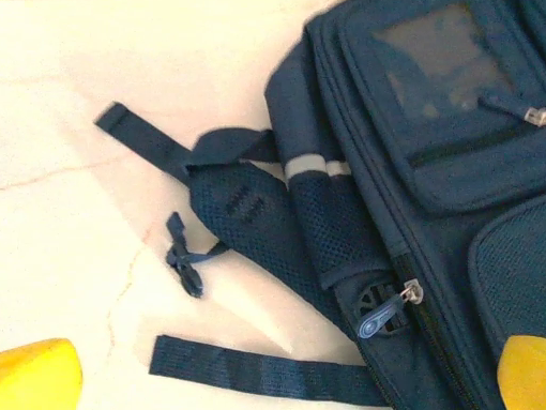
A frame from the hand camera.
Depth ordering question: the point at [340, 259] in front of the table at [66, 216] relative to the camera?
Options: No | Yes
Yes
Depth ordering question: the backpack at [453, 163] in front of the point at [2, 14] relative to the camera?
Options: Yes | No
Yes
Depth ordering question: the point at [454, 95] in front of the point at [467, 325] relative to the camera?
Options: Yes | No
No
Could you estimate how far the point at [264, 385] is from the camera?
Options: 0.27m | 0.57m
0.27m
